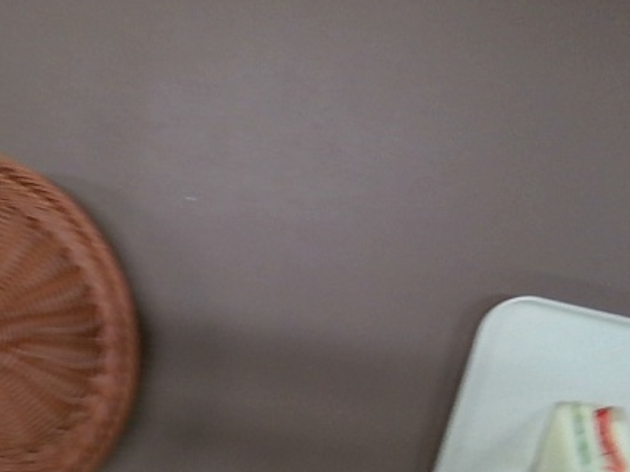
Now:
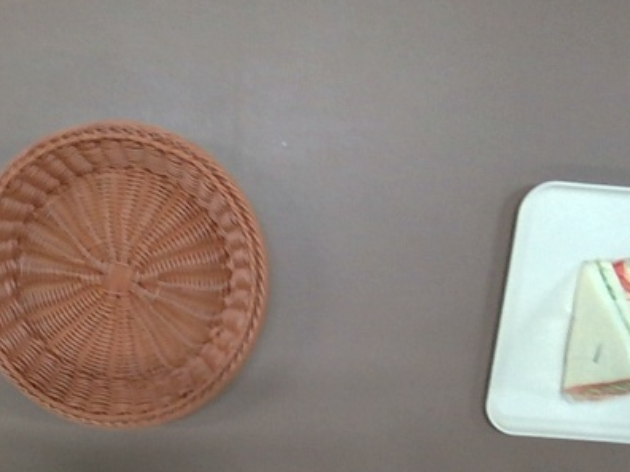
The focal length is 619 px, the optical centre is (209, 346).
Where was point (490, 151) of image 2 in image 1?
[454, 245]
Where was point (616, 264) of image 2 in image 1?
[600, 413]
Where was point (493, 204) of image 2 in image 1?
[450, 312]
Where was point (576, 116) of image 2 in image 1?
[573, 216]
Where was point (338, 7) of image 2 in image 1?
[278, 34]
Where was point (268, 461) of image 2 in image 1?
out of view
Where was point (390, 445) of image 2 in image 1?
out of view
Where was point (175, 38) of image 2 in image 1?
[69, 49]
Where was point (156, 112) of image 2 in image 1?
[36, 137]
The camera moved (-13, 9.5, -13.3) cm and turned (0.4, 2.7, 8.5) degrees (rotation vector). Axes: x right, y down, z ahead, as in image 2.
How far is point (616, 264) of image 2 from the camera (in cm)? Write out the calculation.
Match in image 1: (600, 413)
Lens distortion: small
With the camera's turn undone = (600, 413) rotated by (-0.4, -2.7, -8.5) degrees = (566, 361)
Disparity in y = 361 - 264 = 97 px
Pixels from centre = 361 - 346 = 15 px
Depth = (focal length * move down - pixels from centre * move ahead) / disparity = (619 * 9.5 - 15 * (-13.3)) / 97 = (5880.5 - (-199.5)) / 97 = 6080 / 97 = 62.7 cm
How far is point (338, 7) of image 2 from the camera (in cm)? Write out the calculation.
Match in image 1: (278, 34)
Lens distortion: small
With the camera's turn undone = (278, 34) rotated by (-0.4, -2.7, -8.5) degrees = (202, 36)
Disparity in x = 202 - 338 = -136 px
Pixels from centre = 202 - 209 = -7 px
Depth = (focal length * move right - pixels from centre * move ahead) / disparity = (619 * (-13) - (-7) * (-13.3)) / (-136) = (-8047 - 93.1) / (-136) = -8140.1 / (-136) = 59.9 cm
